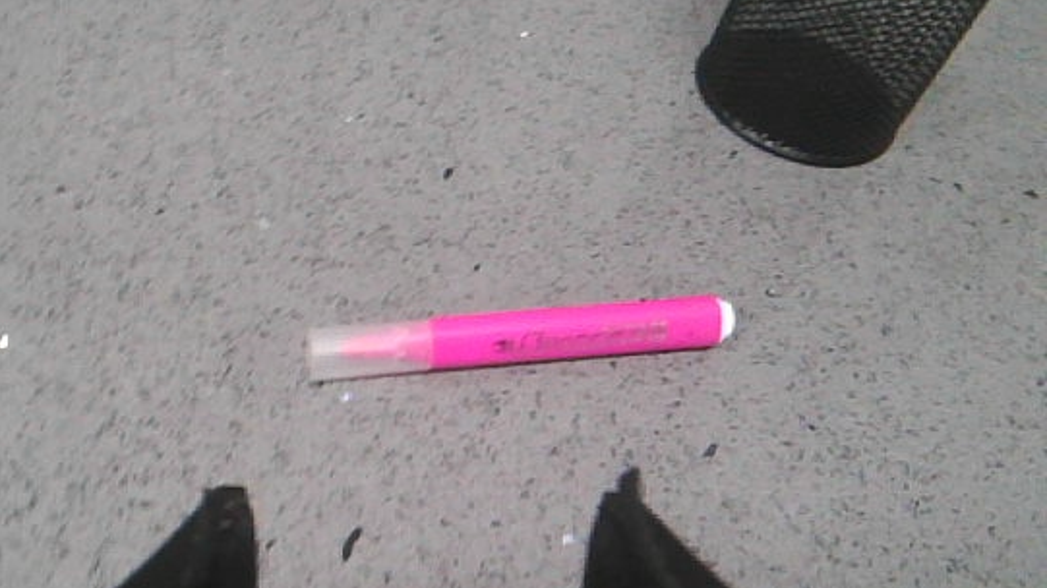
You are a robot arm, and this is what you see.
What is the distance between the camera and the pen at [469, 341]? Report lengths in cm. approximately 27.6 centimetres
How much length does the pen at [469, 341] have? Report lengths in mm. approximately 131 millimetres
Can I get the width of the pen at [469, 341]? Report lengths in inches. approximately 0.6 inches
